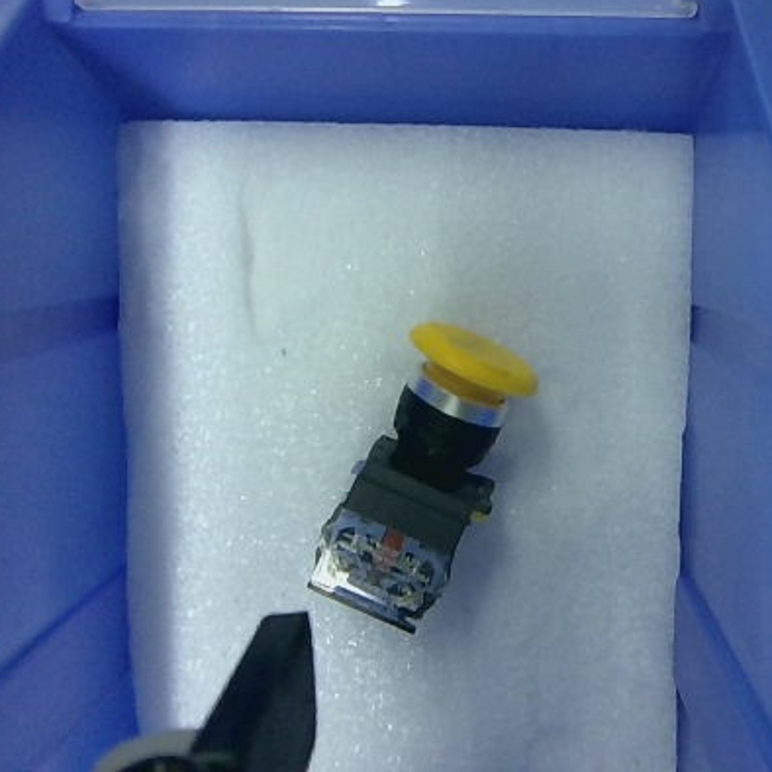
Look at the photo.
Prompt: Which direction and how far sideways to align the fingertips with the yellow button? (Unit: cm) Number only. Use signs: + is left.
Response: 2.6

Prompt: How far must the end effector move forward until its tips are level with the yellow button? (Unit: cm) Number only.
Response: 8.3

